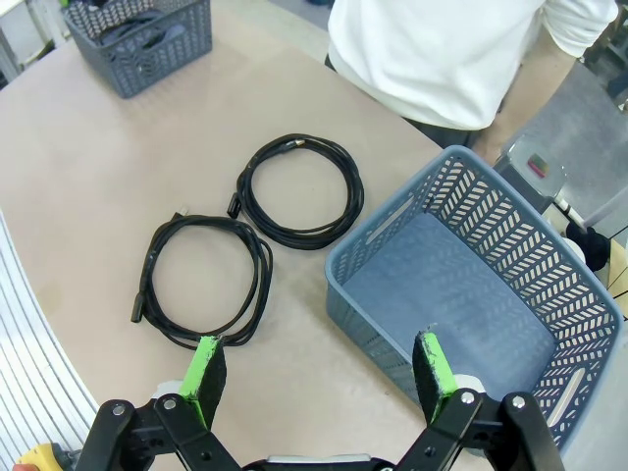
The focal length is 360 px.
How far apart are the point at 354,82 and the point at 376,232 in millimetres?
336

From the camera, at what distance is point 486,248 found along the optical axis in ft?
1.395

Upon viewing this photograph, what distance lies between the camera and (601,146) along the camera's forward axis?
75.54 inches

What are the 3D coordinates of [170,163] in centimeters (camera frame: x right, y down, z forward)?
(-20.7, -11.5, 47.7)

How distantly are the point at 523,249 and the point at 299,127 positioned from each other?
14.14 inches

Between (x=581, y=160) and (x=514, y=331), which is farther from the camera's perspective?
(x=581, y=160)

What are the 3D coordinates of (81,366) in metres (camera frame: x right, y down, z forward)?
(-0.282, 0.151, 0.350)

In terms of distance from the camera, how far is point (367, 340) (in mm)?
338

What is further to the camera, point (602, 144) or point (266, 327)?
point (602, 144)

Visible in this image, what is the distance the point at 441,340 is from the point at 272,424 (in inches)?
8.60

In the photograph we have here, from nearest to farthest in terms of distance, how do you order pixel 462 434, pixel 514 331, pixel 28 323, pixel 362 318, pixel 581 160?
pixel 462 434, pixel 362 318, pixel 514 331, pixel 28 323, pixel 581 160

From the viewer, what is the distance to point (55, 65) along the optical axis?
0.574 m

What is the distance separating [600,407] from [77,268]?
2.563 ft

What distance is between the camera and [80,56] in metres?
0.584

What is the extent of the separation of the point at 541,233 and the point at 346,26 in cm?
44.6

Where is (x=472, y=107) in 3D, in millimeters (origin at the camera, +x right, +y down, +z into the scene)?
(249, -212, 490)

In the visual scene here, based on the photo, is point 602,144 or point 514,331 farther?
point 602,144

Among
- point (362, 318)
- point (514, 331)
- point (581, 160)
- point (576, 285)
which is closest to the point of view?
point (362, 318)

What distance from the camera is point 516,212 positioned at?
35.3 centimetres

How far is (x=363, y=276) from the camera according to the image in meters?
0.426

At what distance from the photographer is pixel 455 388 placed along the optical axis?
3.83 inches

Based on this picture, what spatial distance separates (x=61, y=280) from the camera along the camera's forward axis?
0.391 meters

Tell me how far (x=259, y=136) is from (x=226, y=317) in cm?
26.8
